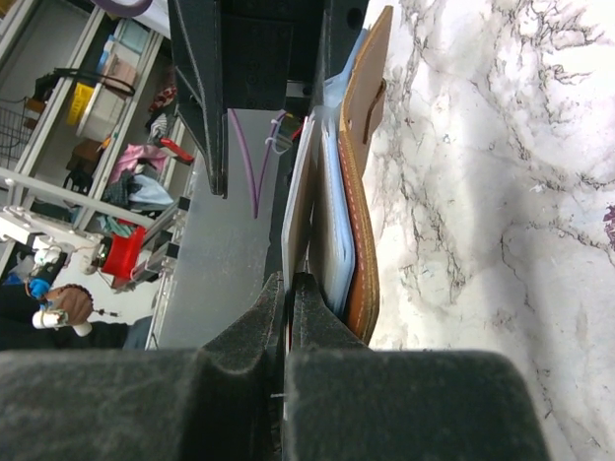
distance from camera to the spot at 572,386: 193 mm
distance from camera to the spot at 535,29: 282 mm
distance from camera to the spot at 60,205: 2286 mm
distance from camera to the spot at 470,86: 315 mm
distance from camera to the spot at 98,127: 2134 mm
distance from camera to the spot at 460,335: 251 mm
